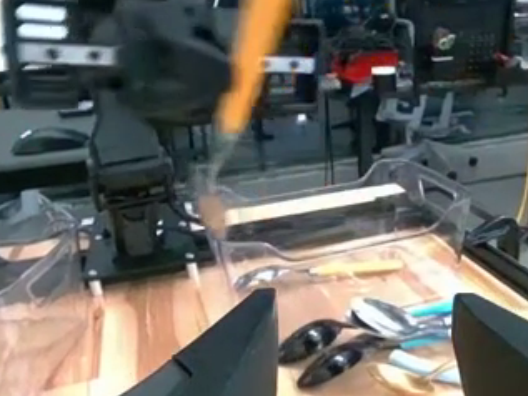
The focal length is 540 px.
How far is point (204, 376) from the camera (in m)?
0.07
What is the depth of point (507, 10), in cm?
231.1
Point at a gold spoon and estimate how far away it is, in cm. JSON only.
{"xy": [393, 378], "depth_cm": 42.8}
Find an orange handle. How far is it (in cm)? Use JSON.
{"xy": [260, 30], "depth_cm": 23.8}
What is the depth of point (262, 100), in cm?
34.9
